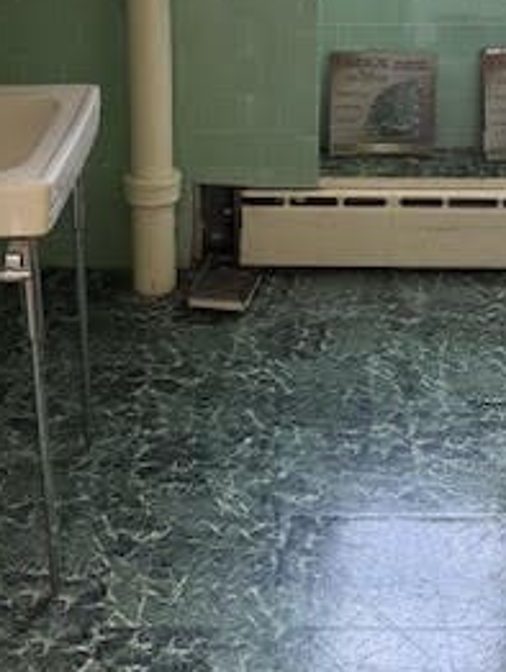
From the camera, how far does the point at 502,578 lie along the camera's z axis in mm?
2129

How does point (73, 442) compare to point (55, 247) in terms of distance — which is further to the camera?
point (55, 247)

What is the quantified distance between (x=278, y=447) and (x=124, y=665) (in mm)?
641

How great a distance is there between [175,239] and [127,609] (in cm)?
128

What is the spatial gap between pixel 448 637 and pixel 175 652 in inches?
17.6

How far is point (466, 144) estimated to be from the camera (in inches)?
129

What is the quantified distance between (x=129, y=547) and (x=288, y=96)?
1.30 metres

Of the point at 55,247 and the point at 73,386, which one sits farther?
the point at 55,247

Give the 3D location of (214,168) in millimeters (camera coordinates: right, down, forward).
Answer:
(-103, -450, 3068)

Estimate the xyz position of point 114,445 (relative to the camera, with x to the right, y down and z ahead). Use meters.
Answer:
(-0.29, 0.22, 2.48)

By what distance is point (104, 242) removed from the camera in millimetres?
3153

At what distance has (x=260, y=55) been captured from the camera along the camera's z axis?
292cm

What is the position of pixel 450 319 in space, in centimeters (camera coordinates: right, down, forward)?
(50, -5, 296)

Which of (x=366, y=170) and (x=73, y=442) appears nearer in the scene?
(x=73, y=442)

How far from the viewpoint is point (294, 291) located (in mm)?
3098

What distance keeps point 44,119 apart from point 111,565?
32.1 inches

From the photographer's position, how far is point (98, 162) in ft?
9.98

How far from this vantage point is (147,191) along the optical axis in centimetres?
292

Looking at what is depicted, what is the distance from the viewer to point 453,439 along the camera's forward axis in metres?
2.49

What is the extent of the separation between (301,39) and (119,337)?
885 mm

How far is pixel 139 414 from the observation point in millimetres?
2577
